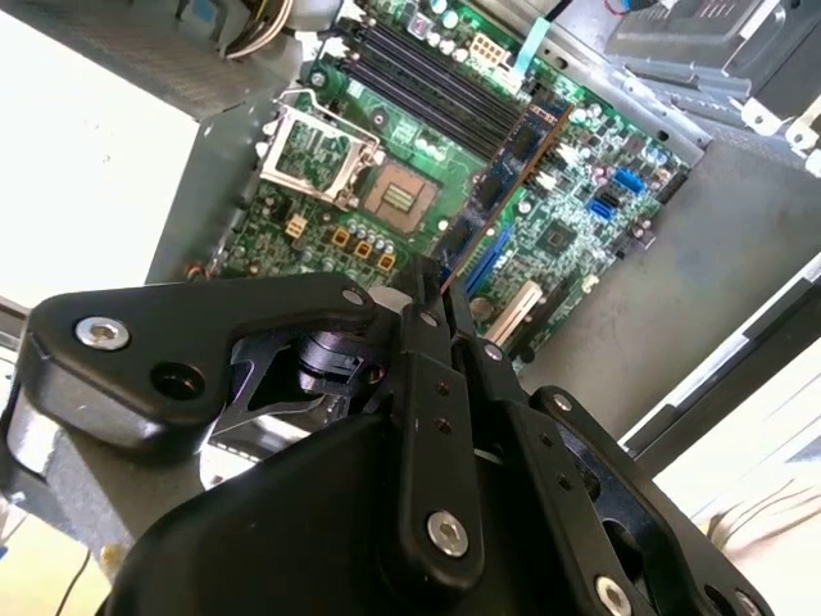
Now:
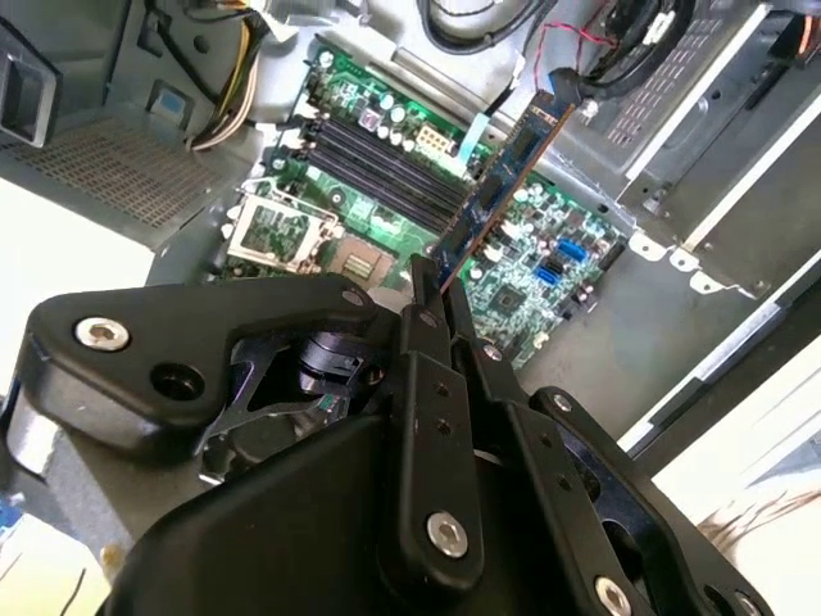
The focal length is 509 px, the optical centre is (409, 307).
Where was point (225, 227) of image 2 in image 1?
[259, 145]
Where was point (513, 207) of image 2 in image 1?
[568, 131]
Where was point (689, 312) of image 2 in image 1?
[776, 226]
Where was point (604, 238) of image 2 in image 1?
[665, 166]
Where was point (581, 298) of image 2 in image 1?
[637, 234]
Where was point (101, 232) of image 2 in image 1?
[140, 97]
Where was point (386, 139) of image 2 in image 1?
[437, 48]
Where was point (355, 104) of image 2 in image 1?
[404, 10]
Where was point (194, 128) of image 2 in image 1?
[227, 36]
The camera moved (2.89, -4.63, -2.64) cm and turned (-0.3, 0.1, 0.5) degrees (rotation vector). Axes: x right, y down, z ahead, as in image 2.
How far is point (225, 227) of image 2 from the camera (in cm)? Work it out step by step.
Match in image 1: (259, 145)
Lens distortion: small
With the camera's turn undone = (259, 145) rotated by (0.3, -0.1, -0.5) degrees = (256, 143)
Disparity in y = 143 - 227 = -84 px
Pixels from centre = 143 - 307 = -164 px
Depth = (focal length * move down - pixels from centre * move ahead) / disparity = (509 * (-4.63) - (-164) * (-2.64)) / (-84) = (-2356.67 - 432.96) / (-84) = -2789.63 / (-84) = 33.2 cm
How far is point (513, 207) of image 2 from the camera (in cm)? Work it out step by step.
Match in image 1: (568, 131)
Lens distortion: small
With the camera's turn undone = (568, 131) rotated by (0.3, -0.1, -0.5) degrees = (566, 127)
Disparity in y = 127 - 207 = -80 px
Pixels from centre = 127 - 307 = -180 px
Depth = (focal length * move down - pixels from centre * move ahead) / disparity = (509 * (-4.63) - (-180) * (-2.64)) / (-80) = (-2356.67 - 475.2) / (-80) = -2831.87 / (-80) = 35.4 cm
